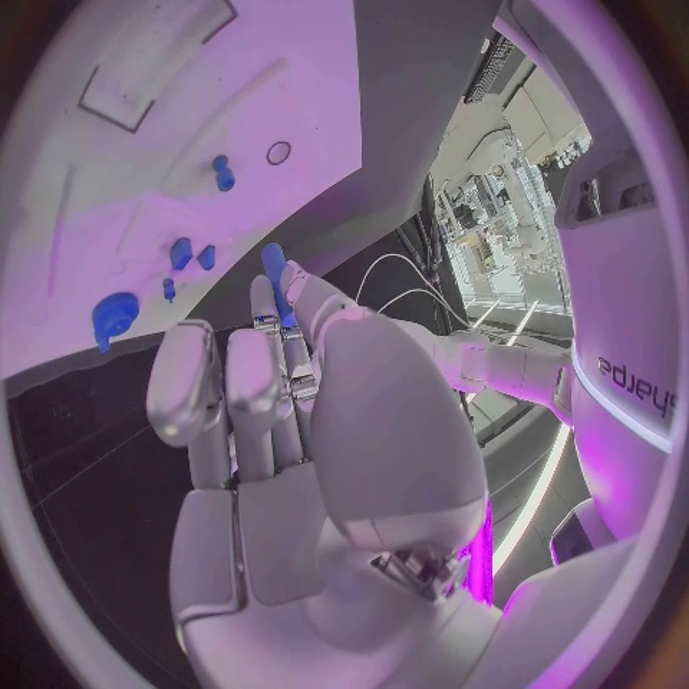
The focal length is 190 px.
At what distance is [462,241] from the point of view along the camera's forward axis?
2673 millimetres

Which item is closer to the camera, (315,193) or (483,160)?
(315,193)

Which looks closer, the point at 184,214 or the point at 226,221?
the point at 184,214

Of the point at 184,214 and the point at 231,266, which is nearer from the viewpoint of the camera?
the point at 184,214

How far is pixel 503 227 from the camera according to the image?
218.2 centimetres

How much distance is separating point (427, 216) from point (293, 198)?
1.833 ft

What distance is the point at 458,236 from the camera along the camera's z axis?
2665 mm

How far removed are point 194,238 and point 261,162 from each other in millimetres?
91

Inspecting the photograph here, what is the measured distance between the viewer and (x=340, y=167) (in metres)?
0.190

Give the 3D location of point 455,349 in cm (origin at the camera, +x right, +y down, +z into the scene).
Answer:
(25.3, 1.0, 37.2)

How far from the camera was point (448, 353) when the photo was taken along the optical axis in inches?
14.71

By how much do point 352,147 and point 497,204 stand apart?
3.438 metres

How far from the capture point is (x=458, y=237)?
2685mm

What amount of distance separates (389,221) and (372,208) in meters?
0.163

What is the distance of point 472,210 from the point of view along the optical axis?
2.578 meters

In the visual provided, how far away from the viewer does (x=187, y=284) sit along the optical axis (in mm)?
210

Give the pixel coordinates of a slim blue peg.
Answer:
(273, 273)

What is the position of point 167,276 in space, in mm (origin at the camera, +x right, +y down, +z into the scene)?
(-197, -63, 168)
